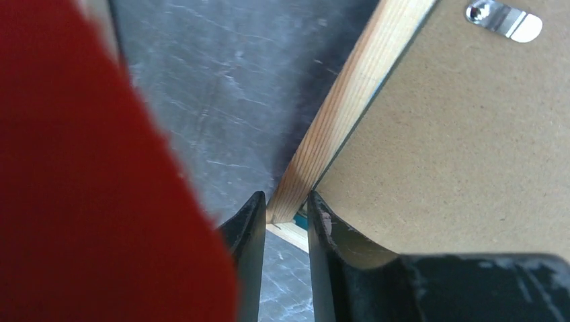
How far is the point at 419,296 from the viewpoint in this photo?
0.031m

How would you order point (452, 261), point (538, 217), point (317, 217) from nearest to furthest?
point (452, 261) → point (317, 217) → point (538, 217)

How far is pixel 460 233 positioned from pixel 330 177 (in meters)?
0.071

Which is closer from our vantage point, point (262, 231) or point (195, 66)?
point (262, 231)

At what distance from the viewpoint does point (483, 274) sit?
3.2 centimetres

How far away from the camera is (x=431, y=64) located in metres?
0.115

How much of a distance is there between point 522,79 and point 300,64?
86mm

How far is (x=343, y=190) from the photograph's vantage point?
15.5 cm

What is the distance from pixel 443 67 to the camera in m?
0.114

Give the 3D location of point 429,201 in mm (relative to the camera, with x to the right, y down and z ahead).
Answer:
(70, 20, 143)

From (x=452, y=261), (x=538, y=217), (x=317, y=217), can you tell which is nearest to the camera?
(x=452, y=261)

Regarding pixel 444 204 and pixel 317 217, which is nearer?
pixel 317 217

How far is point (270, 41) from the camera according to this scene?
0.130m

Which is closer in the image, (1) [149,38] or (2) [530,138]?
(2) [530,138]

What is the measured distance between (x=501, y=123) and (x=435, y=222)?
5.7cm

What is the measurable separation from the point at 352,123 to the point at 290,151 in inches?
1.51

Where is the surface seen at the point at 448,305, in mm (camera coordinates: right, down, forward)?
(17, 15, 30)

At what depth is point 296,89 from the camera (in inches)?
5.40

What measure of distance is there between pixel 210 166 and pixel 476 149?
0.139m

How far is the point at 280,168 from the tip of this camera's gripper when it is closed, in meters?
0.020

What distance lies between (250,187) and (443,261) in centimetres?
14.9

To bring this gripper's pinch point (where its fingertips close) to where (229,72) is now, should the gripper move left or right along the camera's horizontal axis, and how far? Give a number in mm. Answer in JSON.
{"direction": "left", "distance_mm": 28}

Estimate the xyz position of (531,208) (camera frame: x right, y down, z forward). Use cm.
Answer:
(10.9, 2.1, 12.9)

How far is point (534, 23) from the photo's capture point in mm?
99

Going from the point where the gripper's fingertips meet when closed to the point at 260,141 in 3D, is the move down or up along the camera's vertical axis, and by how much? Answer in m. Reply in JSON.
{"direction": "up", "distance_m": 0.030}

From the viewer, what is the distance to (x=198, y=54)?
0.143 m

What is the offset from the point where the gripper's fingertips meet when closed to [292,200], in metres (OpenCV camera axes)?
(0.003, 0.001, 0.000)
